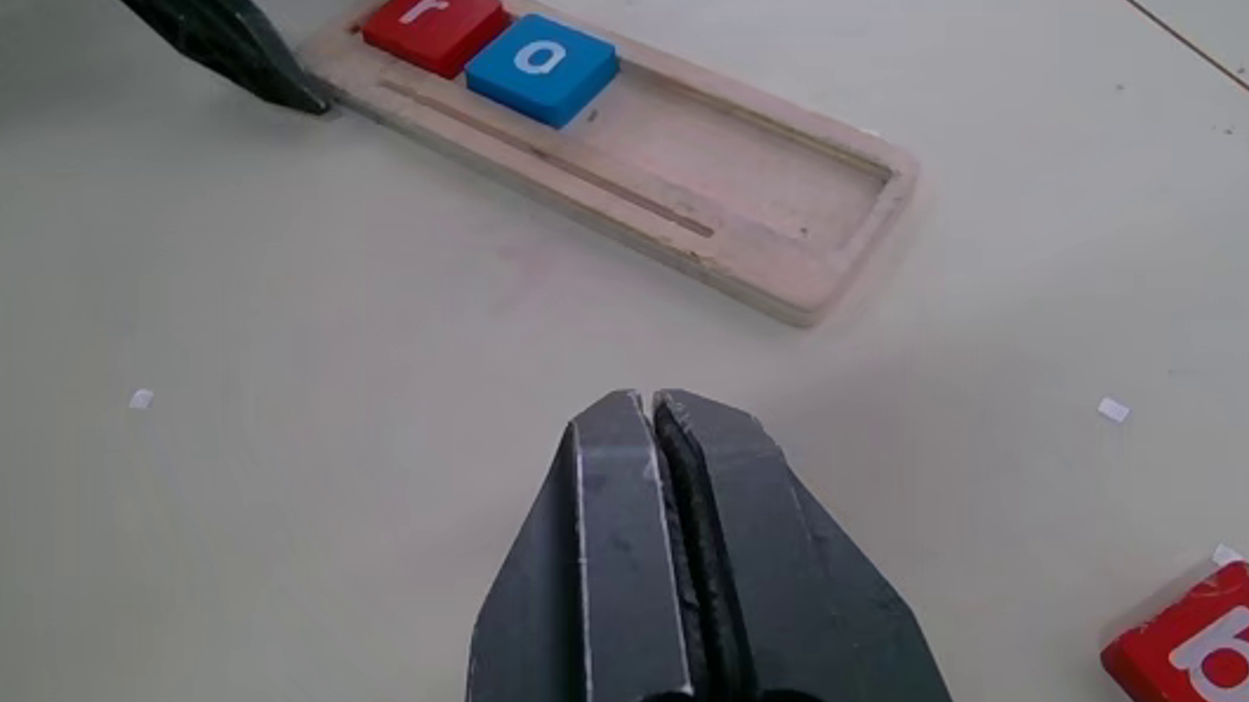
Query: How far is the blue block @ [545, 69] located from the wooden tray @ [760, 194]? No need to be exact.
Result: Approximately 0.07 meters.
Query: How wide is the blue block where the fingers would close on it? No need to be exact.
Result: Approximately 0.03 meters.
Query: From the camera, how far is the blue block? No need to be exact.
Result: Approximately 0.25 meters.
